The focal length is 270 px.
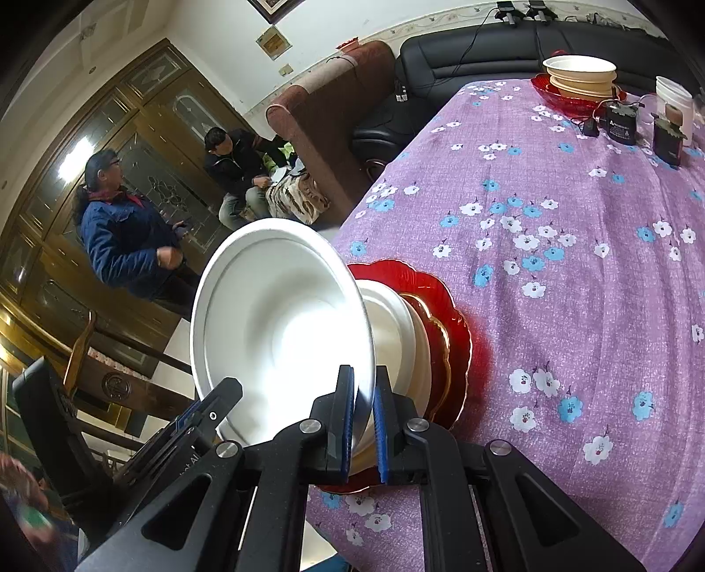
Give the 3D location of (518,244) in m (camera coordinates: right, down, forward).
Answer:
(0.157, -0.058, 0.232)

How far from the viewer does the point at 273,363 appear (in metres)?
0.190

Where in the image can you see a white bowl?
[391,335]

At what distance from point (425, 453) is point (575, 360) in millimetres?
173

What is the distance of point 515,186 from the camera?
0.876ft

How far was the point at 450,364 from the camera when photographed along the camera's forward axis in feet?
0.593

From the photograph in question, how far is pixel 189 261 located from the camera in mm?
2461

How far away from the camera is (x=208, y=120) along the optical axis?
6.985 ft

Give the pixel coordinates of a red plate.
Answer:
(542, 89)

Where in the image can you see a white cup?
[684, 100]

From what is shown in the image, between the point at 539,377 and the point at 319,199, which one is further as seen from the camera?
the point at 319,199

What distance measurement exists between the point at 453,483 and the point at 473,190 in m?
0.328

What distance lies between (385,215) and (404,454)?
0.313 meters

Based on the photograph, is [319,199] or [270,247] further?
[319,199]

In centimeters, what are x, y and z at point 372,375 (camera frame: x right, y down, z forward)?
(0.5, 2.9, 10.7)

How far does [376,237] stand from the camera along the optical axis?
32.9cm

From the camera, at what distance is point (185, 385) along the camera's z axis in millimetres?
1835

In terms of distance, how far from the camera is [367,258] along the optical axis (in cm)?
31.9

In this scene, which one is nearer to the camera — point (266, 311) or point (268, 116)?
point (266, 311)
